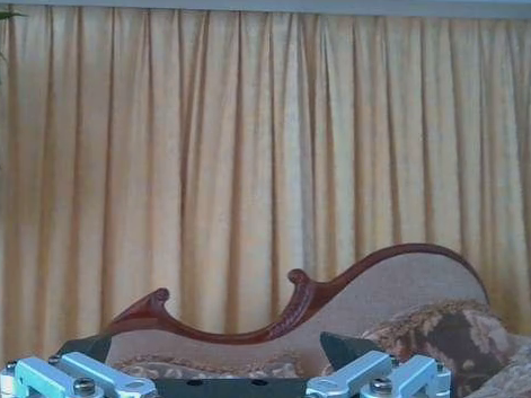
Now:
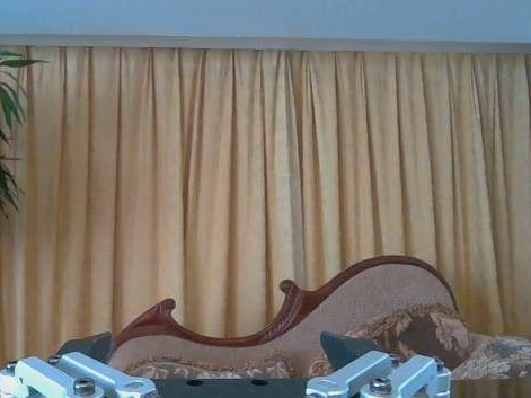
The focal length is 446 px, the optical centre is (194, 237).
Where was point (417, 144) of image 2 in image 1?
[443, 121]
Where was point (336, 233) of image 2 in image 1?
[350, 219]
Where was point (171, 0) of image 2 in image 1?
out of view
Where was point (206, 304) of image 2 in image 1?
[205, 295]
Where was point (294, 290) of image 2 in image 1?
[305, 281]
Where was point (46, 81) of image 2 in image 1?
[30, 44]
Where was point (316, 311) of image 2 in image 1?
[329, 305]
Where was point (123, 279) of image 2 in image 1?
[113, 265]
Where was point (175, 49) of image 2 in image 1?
[175, 9]
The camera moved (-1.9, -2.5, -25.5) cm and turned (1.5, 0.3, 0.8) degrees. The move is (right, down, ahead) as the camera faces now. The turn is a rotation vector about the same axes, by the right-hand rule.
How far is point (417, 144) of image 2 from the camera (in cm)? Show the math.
Match in image 1: (443, 121)
Lens distortion: small
With the camera's turn undone = (443, 121) rotated by (-1.5, -0.3, -0.8) degrees = (437, 130)
Shift in x = 437 - 417 = 20 px
Pixels from centre = 437 - 194 = 243 px
Depth = (focal length * move right - pixels from centre * move ahead) / shift = (446 * (-1.9) - 243 * (-25.5)) / 20 = (-847.4 - (-6196.5)) / 20 = 5349.1 / 20 = 267.5 cm
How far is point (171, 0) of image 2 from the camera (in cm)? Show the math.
Match in image 1: out of view, so can't triangulate
Depth: about 206.1 cm
